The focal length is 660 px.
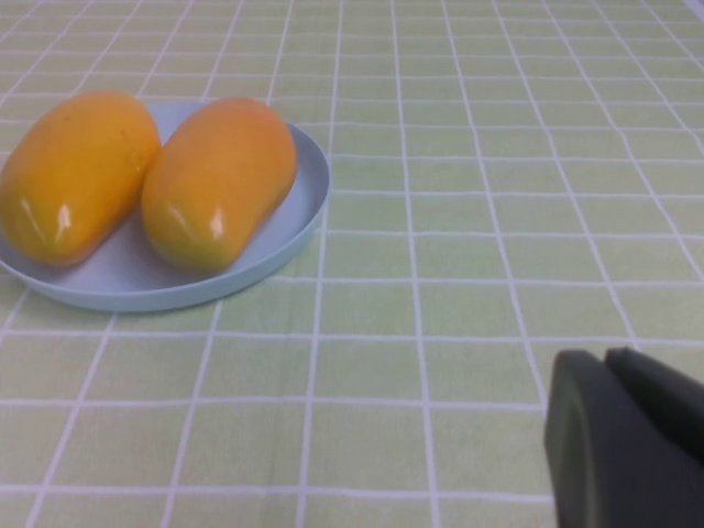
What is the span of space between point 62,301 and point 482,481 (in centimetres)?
20.9

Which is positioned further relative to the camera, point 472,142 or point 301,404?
point 472,142

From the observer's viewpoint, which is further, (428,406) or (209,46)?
(209,46)

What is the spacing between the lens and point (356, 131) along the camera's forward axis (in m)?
0.440

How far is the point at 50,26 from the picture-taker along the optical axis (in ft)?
1.842

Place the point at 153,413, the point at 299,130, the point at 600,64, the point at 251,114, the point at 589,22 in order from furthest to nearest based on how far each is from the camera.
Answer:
the point at 589,22 → the point at 600,64 → the point at 299,130 → the point at 251,114 → the point at 153,413

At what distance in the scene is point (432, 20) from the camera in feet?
1.900

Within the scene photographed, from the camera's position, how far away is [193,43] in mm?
539

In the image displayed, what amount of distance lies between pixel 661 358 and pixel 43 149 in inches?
11.96

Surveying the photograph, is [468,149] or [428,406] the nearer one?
[428,406]

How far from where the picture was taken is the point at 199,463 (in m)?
0.256

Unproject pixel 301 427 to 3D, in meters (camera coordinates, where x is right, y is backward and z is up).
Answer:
(-0.016, -0.268, -0.063)

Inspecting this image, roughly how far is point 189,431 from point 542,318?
0.559ft

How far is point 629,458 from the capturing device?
81 mm

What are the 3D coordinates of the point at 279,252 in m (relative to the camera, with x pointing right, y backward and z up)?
(-0.031, -0.323, 0.009)

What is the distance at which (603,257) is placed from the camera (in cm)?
35.1

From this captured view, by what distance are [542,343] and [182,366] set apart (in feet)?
0.536

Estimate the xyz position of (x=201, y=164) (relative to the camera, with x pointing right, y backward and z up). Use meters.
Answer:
(-0.068, -0.318, 0.052)

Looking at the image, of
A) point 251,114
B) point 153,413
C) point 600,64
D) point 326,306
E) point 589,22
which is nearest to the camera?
point 153,413

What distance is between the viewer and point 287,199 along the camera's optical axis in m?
0.374

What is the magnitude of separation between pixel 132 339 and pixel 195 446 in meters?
0.068

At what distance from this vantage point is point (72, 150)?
0.320m

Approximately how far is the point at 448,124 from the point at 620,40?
213mm
